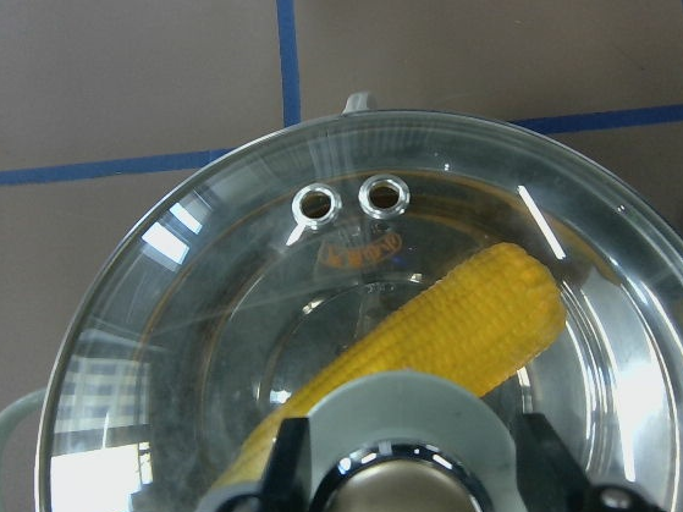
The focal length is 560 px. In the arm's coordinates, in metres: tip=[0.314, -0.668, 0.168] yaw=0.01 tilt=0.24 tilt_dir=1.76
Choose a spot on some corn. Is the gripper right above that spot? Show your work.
Corn: pixel (472, 329)
Spot straight below the gripper: (413, 443)
Gap right in the picture ~ 0.027 m
Gap up in the picture ~ 0.030 m
Picture right, in the arm's axes = (cos(yaw), sin(yaw)) = (cos(0.01), sin(0.01)) = (1.000, 0.010)
Picture up, in the arm's axes = (-sin(yaw), cos(yaw)) = (-0.010, 1.000)
Move = gap right * picture right + gap up * picture up = 0.027 * (1.000, 0.010) + 0.030 * (-0.010, 1.000) = (0.027, 0.030) m
Goal = tip + move = (0.314, -0.668) + (0.027, 0.030) = (0.341, -0.638) m
Distance to move = sqrt(0.027**2 + 0.030**2) = 0.040 m
Lined up (within 0.02 m)? 0.040 >= 0.02, so no
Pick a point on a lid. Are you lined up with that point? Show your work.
Lid: pixel (287, 201)
Spot straight below the gripper: (413, 443)
Gap right in the picture ~ -0.046 m
Gap up in the picture ~ 0.081 m
Picture right, in the arm's axes = (cos(yaw), sin(yaw)) = (cos(0.01), sin(0.01)) = (1.000, 0.010)
Picture up, in the arm's axes = (-sin(yaw), cos(yaw)) = (-0.010, 1.000)
Move = gap right * picture right + gap up * picture up = -0.046 * (1.000, 0.010) + 0.081 * (-0.010, 1.000) = (-0.047, 0.081) m
Goal = tip + move = (0.314, -0.668) + (-0.047, 0.081) = (0.267, -0.587) m
Distance to move = sqrt((-0.047)**2 + 0.081**2) = 0.094 m
Lined up (within 0.02 m)? 0.094 >= 0.02, so no
